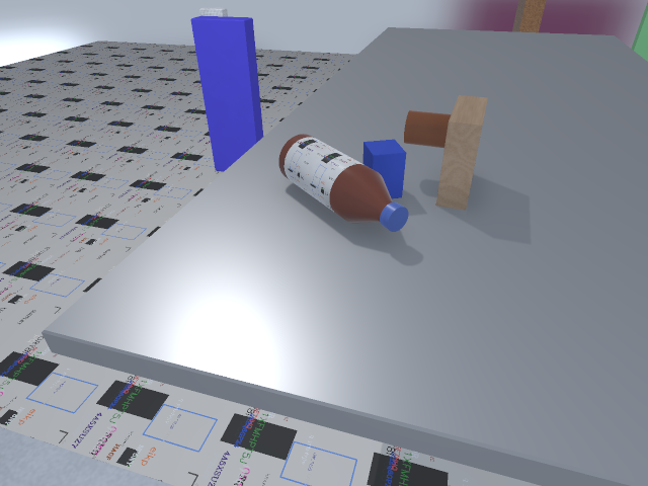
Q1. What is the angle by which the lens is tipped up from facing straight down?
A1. 56 deg

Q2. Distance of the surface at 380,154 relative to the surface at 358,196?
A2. 8.7 centimetres

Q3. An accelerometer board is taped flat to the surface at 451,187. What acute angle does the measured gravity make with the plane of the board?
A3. 0 deg

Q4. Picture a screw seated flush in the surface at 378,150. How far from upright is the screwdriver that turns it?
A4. 2 deg

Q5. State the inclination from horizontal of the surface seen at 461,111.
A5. 0 deg

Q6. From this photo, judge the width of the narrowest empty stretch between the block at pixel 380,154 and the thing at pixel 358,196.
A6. 0.8 centimetres

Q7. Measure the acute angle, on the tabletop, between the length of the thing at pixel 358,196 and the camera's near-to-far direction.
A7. 34 deg

